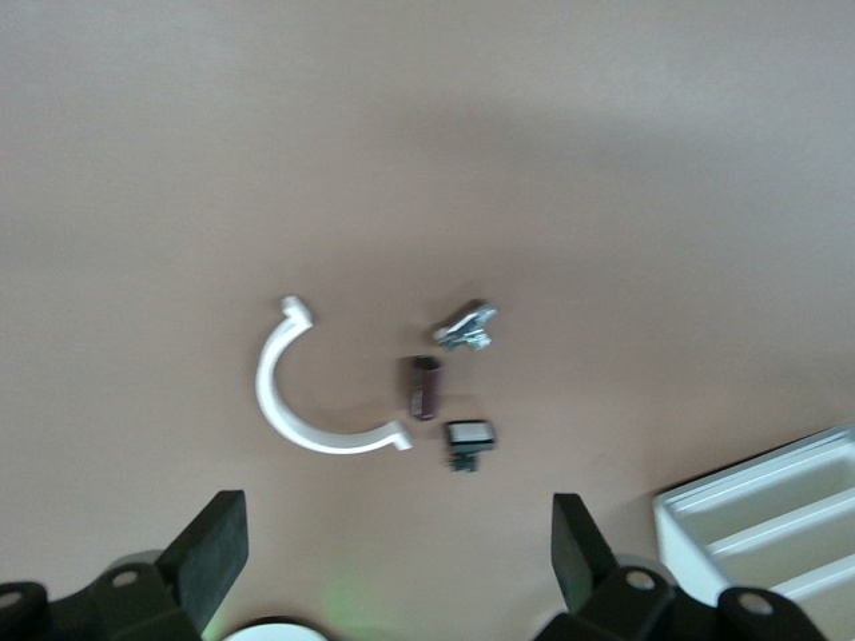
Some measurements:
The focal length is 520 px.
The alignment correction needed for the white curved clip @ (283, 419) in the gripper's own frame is 0.138 meters to the left and 0.062 meters down.
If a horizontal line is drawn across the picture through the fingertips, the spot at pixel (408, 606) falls below it.
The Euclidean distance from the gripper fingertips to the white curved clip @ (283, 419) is 0.378 meters.
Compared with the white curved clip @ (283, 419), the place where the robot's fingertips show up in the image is lower.
